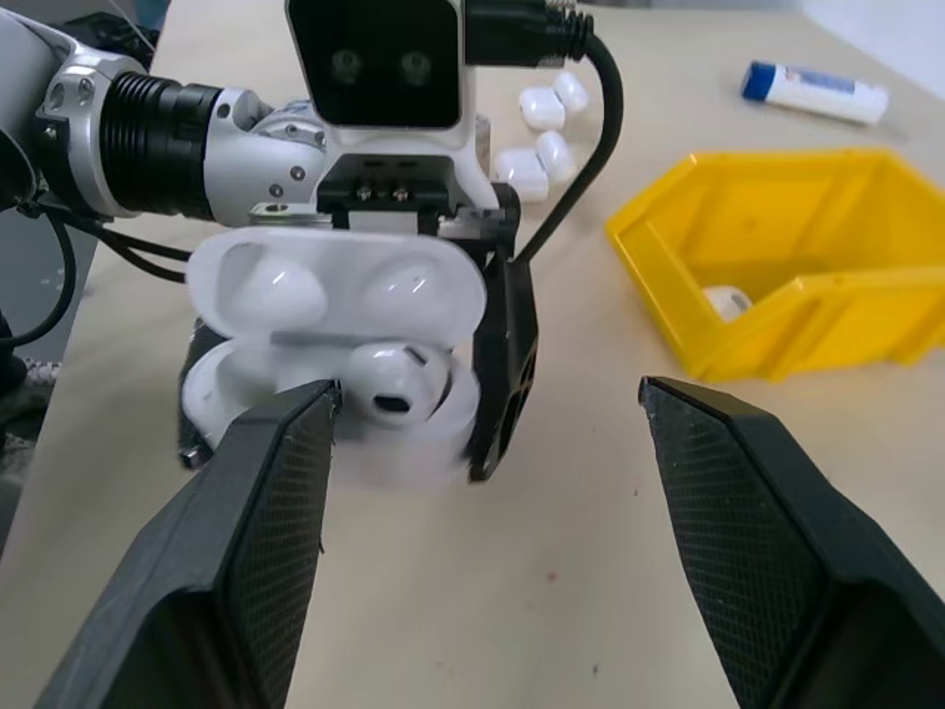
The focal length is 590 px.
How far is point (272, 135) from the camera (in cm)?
24.0
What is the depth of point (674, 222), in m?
0.36
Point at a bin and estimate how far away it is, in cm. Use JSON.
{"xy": [832, 237], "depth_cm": 40.0}
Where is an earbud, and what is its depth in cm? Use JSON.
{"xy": [394, 383], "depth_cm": 11.5}
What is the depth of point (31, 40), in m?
0.23
